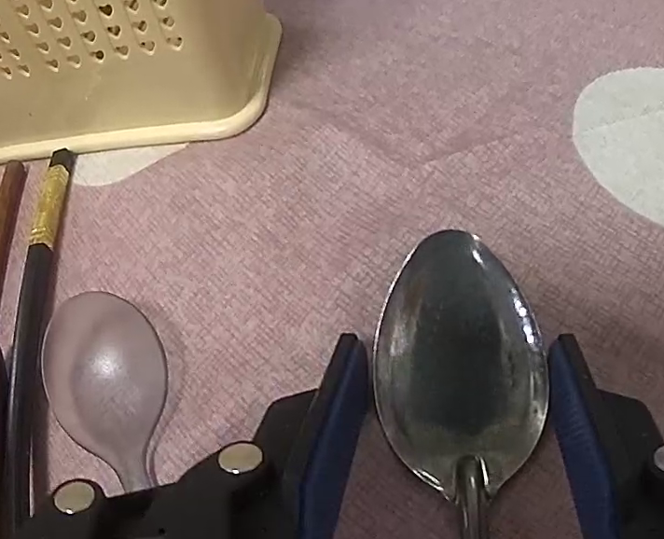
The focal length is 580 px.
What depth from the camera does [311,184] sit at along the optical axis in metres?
0.16

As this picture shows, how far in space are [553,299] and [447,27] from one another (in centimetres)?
11.1

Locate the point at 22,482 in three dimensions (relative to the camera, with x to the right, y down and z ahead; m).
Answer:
(-0.081, 0.055, 0.124)

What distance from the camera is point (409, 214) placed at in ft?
0.49

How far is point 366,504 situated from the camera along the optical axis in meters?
0.12

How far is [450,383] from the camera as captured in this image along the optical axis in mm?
113

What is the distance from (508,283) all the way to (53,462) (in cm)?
12.3

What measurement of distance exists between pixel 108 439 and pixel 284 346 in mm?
53

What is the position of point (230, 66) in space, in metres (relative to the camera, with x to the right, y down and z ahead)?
(-0.032, -0.059, 0.163)

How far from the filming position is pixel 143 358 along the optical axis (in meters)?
0.14

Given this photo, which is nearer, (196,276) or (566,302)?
(566,302)

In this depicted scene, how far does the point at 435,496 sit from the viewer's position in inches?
4.48

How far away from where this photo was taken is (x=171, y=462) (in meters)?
0.13

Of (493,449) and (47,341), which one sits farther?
(47,341)

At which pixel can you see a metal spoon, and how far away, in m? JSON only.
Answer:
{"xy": [459, 366], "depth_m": 0.114}

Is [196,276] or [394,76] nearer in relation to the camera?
[196,276]

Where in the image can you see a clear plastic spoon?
[104, 371]

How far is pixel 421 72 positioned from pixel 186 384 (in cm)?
12.0

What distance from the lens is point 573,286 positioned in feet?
0.43
